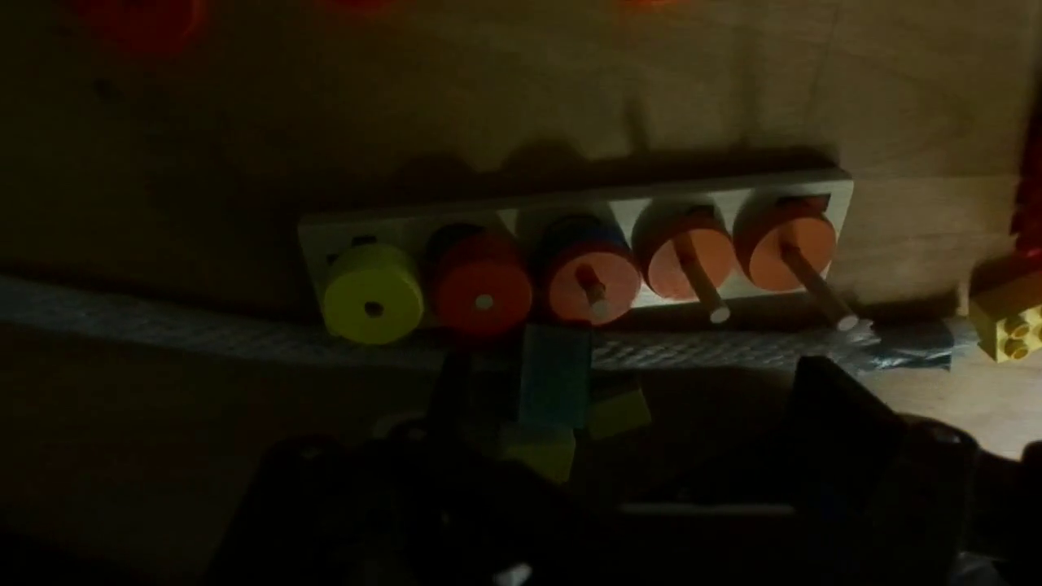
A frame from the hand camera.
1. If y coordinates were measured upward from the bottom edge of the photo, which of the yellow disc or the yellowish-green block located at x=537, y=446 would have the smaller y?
the yellowish-green block
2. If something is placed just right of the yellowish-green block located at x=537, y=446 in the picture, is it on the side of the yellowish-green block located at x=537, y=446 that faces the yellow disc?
no
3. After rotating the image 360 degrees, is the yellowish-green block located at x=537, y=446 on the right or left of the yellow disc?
right
